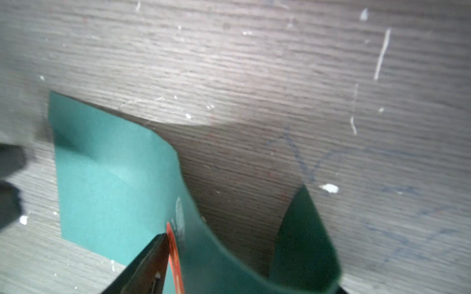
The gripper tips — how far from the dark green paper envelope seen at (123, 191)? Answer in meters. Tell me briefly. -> Looks like 0.072 m.
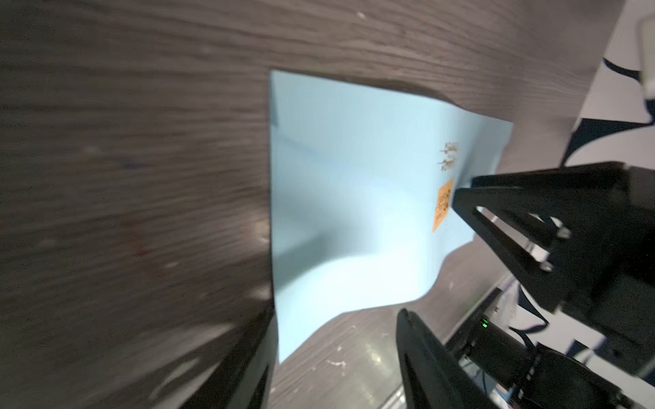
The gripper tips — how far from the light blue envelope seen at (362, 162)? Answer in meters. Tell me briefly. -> Looks like 0.066 m.
